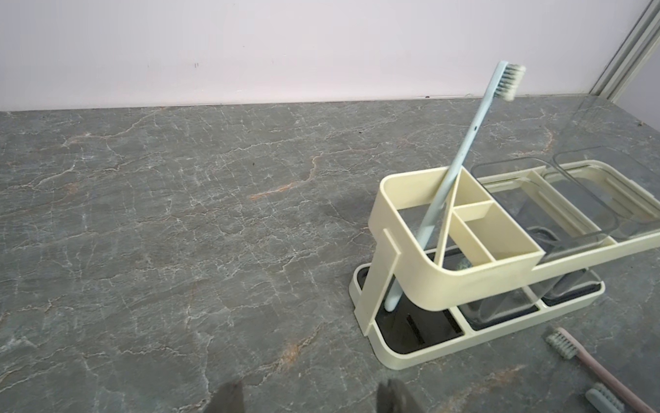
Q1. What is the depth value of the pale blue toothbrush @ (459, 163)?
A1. 23.8 cm

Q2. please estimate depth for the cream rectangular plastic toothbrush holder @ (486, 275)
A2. 18.9 cm

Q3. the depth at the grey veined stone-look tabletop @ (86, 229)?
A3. 29.4 cm

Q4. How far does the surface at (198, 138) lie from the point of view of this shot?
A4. 41.4 cm

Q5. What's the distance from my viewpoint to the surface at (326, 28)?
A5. 49.5 cm

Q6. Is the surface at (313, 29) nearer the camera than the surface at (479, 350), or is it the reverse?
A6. the surface at (479, 350)

